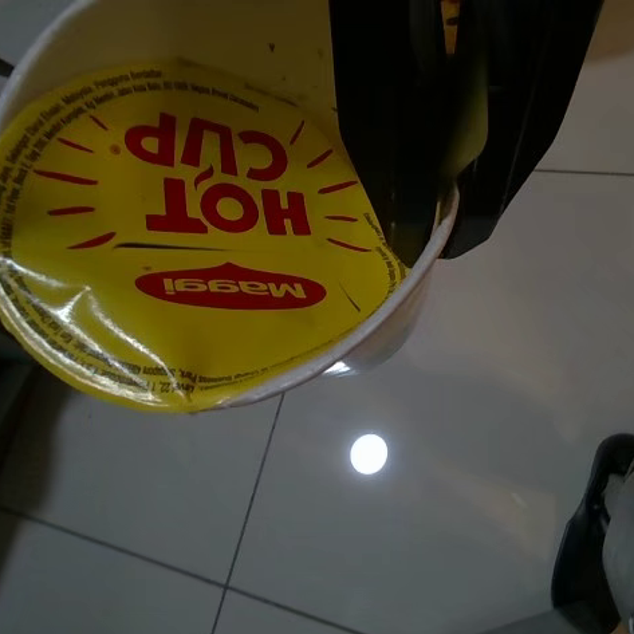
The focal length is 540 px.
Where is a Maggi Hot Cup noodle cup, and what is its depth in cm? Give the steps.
Pixel: (174, 241)
Edge pixels: (3, 321), (334, 143)
Apparent size = sqrt((334 - 3)^2 + (321 - 143)^2) = 376 px
Real size: about 8.3 cm
Distance from the camera = focal length * real size / apparent size = 540 * 8.3 / 376 = 11.9 cm
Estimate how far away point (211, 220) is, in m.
0.117
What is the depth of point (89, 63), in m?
0.108
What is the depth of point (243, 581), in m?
0.624
